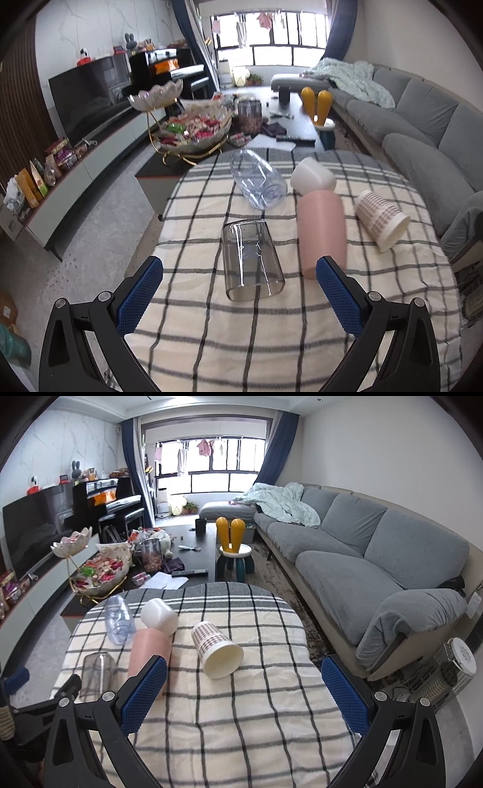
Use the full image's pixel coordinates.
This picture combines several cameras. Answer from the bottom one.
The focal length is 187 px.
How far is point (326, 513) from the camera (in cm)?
166.7
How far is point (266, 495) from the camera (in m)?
2.189
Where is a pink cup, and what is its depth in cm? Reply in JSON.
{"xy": [149, 647], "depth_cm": 26.8}
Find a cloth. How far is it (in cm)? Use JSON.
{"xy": [257, 728], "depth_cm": 23.3}
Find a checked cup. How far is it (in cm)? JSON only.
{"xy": [217, 649], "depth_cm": 27.0}
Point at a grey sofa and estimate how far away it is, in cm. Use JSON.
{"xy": [377, 565], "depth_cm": 101.3}
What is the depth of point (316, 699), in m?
0.272
